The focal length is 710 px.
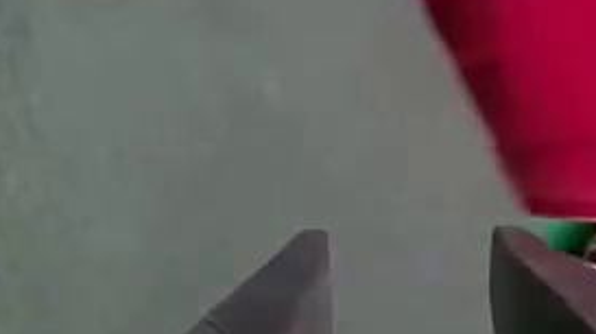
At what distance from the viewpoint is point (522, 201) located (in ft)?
0.944

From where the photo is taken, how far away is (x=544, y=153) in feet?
0.876

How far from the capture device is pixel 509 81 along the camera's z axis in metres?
0.275

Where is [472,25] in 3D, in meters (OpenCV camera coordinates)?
(0.072, -0.058, 0.286)

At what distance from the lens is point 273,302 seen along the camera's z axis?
8.0 centimetres

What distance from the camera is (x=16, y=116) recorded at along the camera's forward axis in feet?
0.668

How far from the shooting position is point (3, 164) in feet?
0.665

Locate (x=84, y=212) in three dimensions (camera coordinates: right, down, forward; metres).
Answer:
(-0.060, 0.013, 0.205)

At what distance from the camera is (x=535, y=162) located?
0.893ft

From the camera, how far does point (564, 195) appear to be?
266 millimetres

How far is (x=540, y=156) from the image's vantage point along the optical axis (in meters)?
0.269
